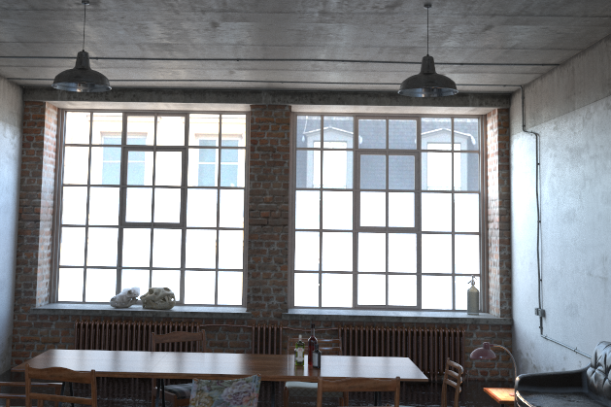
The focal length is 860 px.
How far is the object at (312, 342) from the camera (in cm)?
693.4
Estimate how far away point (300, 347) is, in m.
6.87
